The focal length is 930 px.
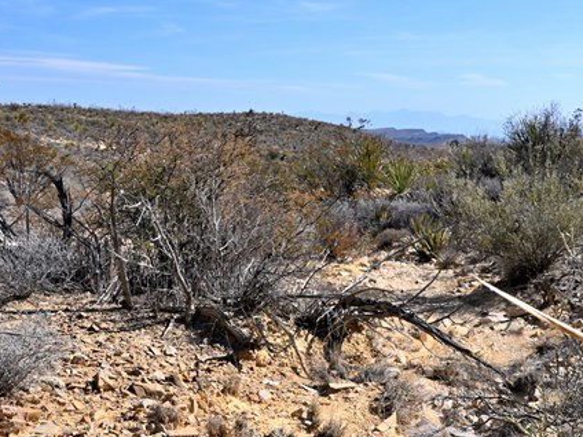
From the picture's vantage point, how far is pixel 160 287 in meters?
6.85

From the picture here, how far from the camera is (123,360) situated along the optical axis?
5682 millimetres

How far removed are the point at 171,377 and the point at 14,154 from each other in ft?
16.9

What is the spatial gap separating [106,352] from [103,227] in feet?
6.63

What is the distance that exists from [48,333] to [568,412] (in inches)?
127

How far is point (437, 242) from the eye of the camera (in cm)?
998

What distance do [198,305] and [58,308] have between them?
96cm

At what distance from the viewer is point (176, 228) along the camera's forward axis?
23.1 ft

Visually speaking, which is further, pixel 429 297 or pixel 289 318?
pixel 429 297

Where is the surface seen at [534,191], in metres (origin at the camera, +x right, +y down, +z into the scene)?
(2.47, -0.27, 9.29)

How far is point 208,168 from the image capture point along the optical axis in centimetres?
770

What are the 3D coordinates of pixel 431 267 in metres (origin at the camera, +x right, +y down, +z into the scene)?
(1.48, 0.52, 9.79)

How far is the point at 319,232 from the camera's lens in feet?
28.6

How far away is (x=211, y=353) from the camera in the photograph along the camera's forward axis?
5964 millimetres

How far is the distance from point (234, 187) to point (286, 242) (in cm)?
70

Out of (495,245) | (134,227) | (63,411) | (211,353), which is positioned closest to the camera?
(63,411)

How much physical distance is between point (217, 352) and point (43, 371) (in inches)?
43.6

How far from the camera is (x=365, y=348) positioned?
650 cm

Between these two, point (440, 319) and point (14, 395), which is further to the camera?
point (440, 319)

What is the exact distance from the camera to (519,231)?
8.66 m

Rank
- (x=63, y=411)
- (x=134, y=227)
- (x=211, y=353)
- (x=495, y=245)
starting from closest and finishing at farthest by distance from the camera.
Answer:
(x=63, y=411), (x=211, y=353), (x=134, y=227), (x=495, y=245)

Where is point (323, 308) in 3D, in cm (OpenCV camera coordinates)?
(23, 63, 658)

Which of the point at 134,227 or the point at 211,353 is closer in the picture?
the point at 211,353
